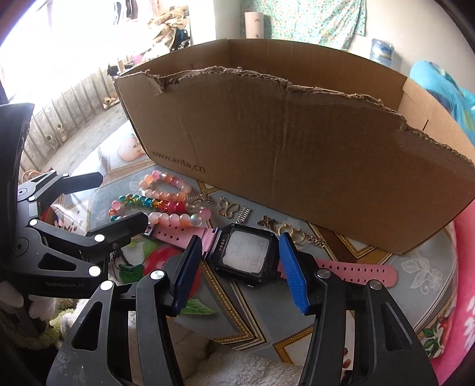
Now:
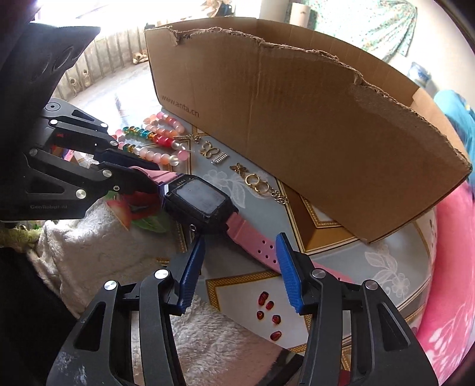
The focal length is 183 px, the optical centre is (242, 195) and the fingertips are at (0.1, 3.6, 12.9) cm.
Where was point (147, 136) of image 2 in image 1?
[151, 204]
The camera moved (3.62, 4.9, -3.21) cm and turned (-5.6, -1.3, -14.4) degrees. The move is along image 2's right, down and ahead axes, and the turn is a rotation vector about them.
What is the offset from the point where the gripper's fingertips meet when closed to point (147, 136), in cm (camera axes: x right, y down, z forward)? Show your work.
In image 1: (151, 204)
Lens distortion: too large to triangulate
Depth by eye ≈ 20.5 cm
Right of the camera ≈ -12.3 cm
Down from the camera ≈ -7.6 cm
Offset = (right, down, depth) − fingertips = (-12.3, -7.6, 20.5) − (0.1, 3.6, 12.9) = (-12.4, -11.2, 7.6) cm
Between the fingers? no
